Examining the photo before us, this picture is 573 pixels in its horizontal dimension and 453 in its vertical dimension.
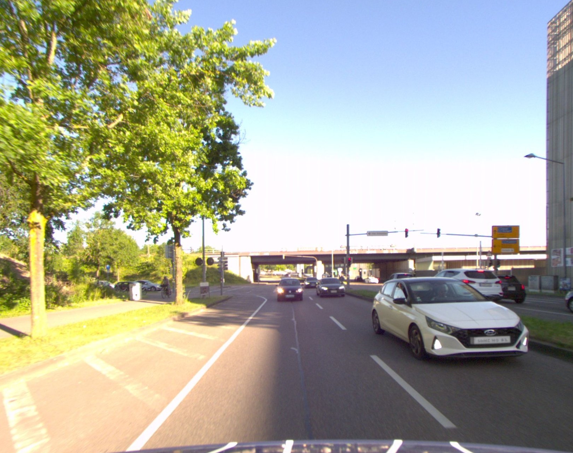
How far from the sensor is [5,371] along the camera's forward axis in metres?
5.54

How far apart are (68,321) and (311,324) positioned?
9.06m

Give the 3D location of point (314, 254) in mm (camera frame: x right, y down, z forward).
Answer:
(6480, 6703, 73163)

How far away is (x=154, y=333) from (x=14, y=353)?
375cm

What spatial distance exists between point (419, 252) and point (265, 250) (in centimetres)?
3367

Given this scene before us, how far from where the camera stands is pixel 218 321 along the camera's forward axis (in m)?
12.3

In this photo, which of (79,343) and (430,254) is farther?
(430,254)

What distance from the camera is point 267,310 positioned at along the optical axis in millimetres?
15718

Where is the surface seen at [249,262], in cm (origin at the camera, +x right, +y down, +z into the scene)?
(-834, 834, 7295)

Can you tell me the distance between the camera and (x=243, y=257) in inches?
2883

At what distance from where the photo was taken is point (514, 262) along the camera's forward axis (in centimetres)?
5838

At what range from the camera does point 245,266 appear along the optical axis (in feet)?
239

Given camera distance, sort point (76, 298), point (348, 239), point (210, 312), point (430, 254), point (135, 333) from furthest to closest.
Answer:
1. point (430, 254)
2. point (348, 239)
3. point (76, 298)
4. point (210, 312)
5. point (135, 333)

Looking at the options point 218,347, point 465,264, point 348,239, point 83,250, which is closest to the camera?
point 218,347

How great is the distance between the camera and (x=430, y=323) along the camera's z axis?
5.93 m

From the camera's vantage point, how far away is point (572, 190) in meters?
30.9

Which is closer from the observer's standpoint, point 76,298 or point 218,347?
point 218,347

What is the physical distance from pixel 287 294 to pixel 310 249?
171ft

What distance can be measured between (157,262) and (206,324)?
212 ft

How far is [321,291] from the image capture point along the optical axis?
75.6ft

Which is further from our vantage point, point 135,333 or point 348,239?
point 348,239

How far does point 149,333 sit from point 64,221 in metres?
4.00

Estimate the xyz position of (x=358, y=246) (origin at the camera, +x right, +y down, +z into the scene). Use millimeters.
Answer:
(15828, 4531, 70029)
